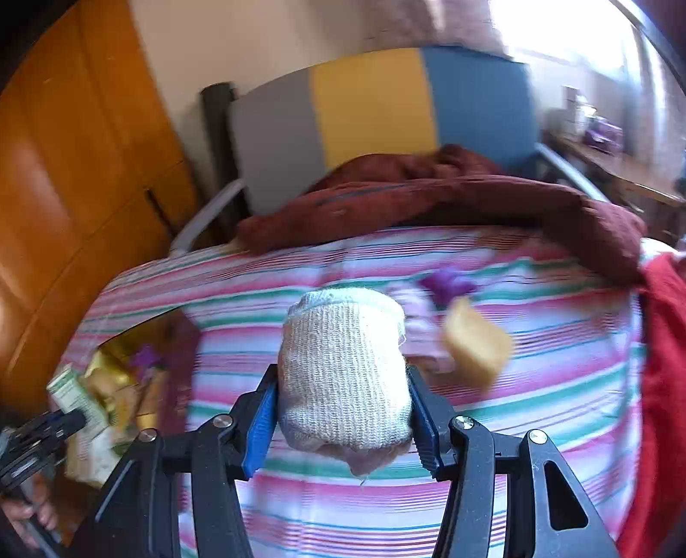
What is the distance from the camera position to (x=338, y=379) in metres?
0.087

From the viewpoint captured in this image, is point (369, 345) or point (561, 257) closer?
point (369, 345)

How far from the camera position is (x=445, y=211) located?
1.260 ft

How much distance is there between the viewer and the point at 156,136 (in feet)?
3.179

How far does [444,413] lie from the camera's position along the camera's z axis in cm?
7.9

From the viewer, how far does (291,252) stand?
42.8 centimetres

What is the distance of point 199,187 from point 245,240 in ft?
3.904

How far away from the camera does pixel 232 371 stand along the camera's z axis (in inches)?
11.25

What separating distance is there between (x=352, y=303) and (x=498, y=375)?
0.509 feet

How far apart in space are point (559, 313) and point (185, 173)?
160.8 centimetres

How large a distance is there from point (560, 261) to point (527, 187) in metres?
0.117

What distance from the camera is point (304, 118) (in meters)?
0.797

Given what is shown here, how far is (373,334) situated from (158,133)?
1532mm

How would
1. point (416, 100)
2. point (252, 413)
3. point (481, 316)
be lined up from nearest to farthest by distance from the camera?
point (252, 413) < point (481, 316) < point (416, 100)

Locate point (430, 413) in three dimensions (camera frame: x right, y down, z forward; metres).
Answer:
(0.030, 0.045, 0.079)

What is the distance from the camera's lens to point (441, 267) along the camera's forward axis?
0.333 meters

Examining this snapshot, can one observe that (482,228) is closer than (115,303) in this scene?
Yes

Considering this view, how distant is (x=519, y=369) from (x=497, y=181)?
0.260 meters

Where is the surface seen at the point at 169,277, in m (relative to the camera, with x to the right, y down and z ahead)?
(-0.396, -0.011, 0.516)

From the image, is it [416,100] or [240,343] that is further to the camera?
[416,100]

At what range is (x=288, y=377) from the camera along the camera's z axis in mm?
94

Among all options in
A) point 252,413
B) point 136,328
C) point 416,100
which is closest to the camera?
point 252,413

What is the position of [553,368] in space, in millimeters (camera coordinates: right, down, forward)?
(219, 86, 199)
